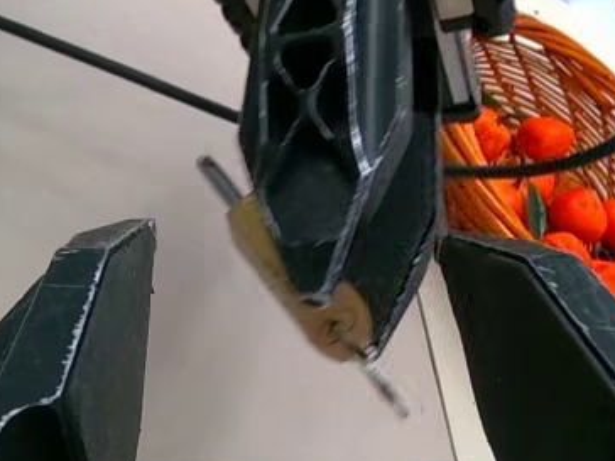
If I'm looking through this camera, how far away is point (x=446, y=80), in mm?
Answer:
160mm
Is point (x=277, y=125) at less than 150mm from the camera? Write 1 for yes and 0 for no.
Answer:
1
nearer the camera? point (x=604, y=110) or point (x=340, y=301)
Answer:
Point (x=340, y=301)
